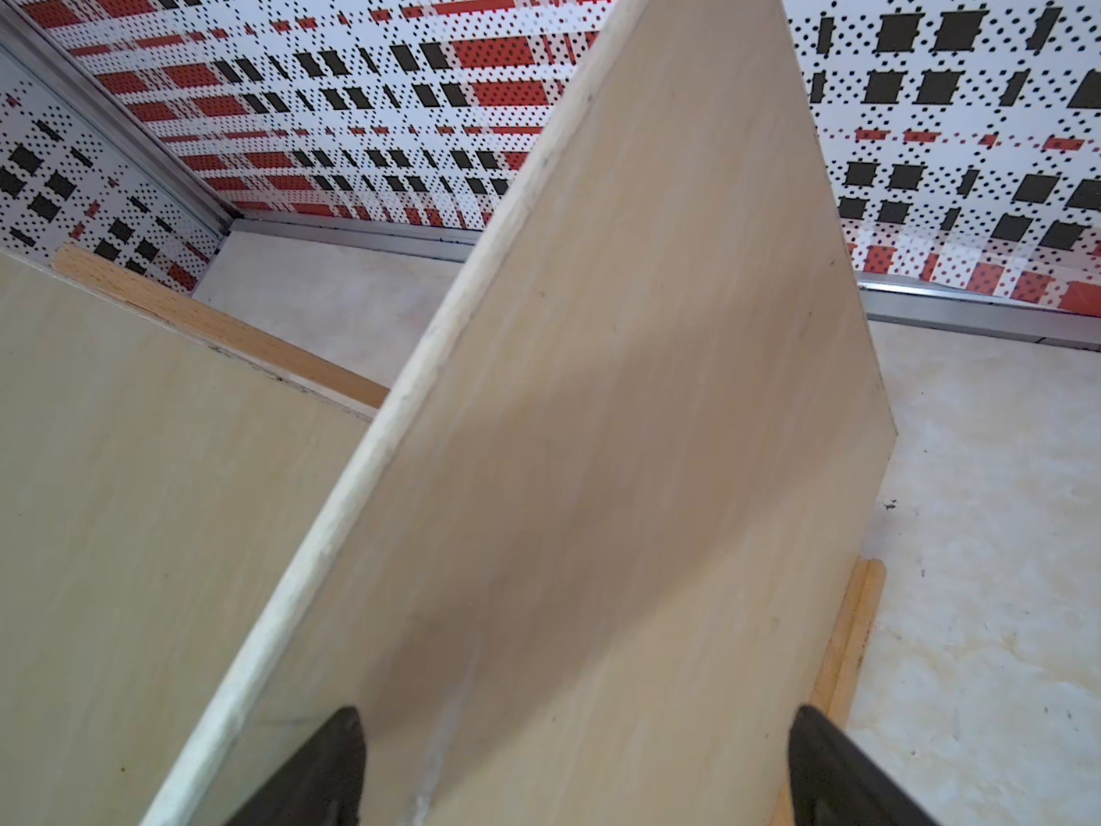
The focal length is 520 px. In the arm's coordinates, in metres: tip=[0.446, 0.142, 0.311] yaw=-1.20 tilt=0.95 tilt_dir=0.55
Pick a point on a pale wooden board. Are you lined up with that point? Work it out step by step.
Pale wooden board: pixel (71, 483)
Going straight down, the gripper lands at: (629, 736)
Gap right in the image ≈ -0.216 m
Gap up in the image ≈ 0.082 m
Image right, in the arm's axes = (cos(yaw), sin(yaw)) = (cos(-1.20), sin(-1.20)) = (0.362, -0.932)
Image up, in the arm's axes = (-sin(yaw), cos(yaw)) = (0.932, 0.362)
Move = gap right × image right + gap up × image up = -0.216 × (0.362, -0.932) + 0.082 × (0.932, 0.362) = (-0.002, 0.231) m
Target = tip + move = (0.446, 0.142) + (-0.002, 0.231) = (0.444, 0.373) m
Distance to move = √((-0.002)² + 0.231²) = 0.231 m
Lined up (within 0.02 m)? 0.231 ≥ 0.02, so no
